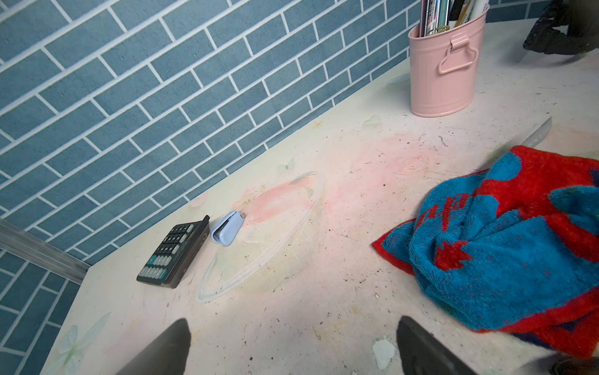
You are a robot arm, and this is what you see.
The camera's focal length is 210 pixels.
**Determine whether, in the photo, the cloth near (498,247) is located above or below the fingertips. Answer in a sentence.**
The cloth near (498,247) appears above the fingertips in the photo.

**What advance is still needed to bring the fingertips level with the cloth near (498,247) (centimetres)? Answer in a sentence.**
The axial distance from the jaws to the cloth is 5.9 cm.

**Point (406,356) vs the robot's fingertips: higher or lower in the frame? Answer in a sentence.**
In the frame, point (406,356) appears lower than the robot's fingertips.

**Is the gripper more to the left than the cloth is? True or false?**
true

